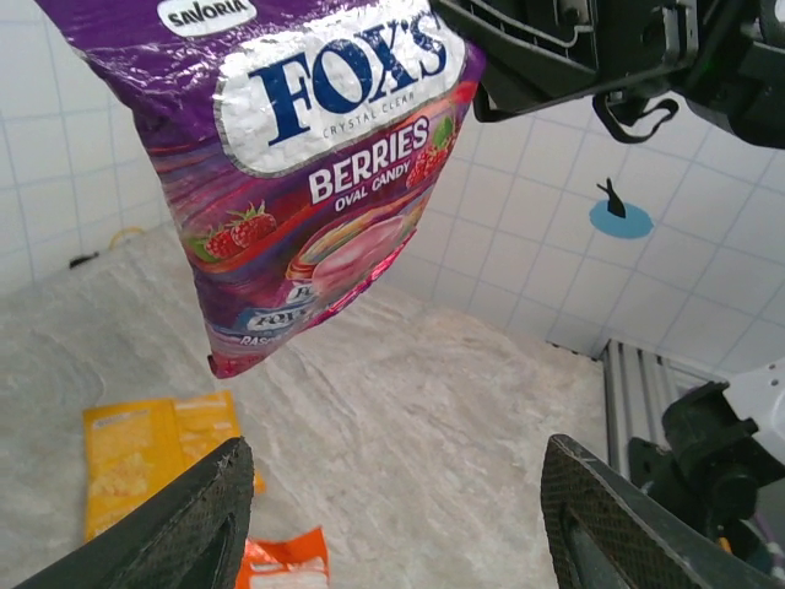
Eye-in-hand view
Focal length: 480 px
[request] If y grows downward from the top of the photo, does the bulging purple packet near [298, 122] have a smaller y than the orange packet near [296, 563]?
[reply] Yes.
[request] Starting a slow downward pan at the top of the picture, which would a viewer see before the other: the bulging purple packet near [298, 122] or the orange packet near [296, 563]?
[reply] The bulging purple packet.
